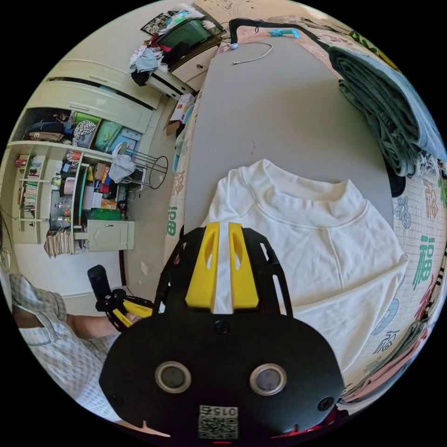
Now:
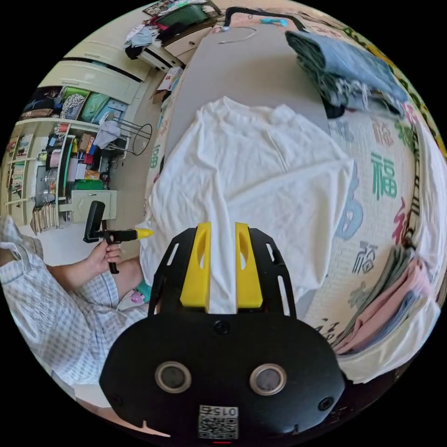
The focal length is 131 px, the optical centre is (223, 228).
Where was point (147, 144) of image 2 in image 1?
[164, 178]
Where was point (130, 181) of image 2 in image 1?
[147, 215]
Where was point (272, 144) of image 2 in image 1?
[331, 249]
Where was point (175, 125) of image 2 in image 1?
[193, 186]
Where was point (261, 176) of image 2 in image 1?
[311, 291]
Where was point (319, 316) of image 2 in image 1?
out of view
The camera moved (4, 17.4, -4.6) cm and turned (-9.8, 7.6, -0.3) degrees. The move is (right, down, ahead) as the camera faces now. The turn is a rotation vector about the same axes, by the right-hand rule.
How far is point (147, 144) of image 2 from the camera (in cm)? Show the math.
Match in image 1: (164, 178)
Lens distortion: too large to triangulate
Depth ≈ 108.0 cm
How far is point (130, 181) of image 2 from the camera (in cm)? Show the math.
Match in image 1: (147, 215)
Lens distortion: too large to triangulate
Depth ≈ 127.2 cm
